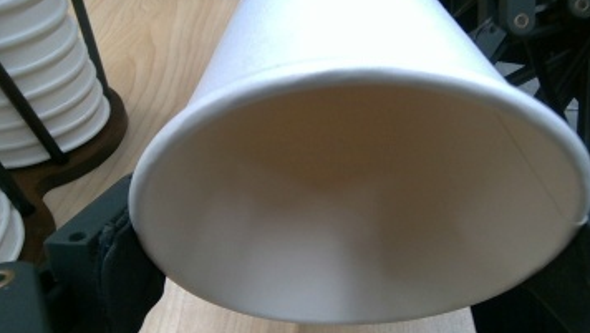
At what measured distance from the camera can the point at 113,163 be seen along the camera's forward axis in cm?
23.4

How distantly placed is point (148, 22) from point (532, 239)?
389 mm

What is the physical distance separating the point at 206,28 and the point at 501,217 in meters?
0.347

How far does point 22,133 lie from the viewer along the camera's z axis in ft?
0.640

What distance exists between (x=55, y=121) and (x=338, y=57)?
0.687 feet

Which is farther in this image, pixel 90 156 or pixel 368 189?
pixel 90 156

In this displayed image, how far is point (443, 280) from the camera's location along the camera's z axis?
91 millimetres

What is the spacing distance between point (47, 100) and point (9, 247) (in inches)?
3.14

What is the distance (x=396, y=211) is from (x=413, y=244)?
10 mm

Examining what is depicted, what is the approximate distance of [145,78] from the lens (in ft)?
0.985

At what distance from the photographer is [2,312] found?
56 millimetres

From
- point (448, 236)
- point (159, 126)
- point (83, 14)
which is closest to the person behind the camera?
point (448, 236)

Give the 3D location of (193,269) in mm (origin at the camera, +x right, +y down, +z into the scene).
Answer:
(-25, 25, 87)

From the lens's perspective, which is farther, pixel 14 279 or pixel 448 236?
pixel 448 236

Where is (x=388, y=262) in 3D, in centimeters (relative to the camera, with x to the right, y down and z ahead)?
(2.6, 2.7, 9.9)

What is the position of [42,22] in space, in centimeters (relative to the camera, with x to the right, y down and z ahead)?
(-12.6, -7.2, 18.1)

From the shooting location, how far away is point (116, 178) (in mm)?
225

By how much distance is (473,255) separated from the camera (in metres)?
0.088

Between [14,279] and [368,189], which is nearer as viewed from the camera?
[14,279]

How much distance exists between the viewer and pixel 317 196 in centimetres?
11.3

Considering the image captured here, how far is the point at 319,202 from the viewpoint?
11.2 cm

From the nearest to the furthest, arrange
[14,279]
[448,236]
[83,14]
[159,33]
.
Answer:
[14,279], [448,236], [83,14], [159,33]

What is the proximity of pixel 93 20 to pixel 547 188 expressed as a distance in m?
0.417
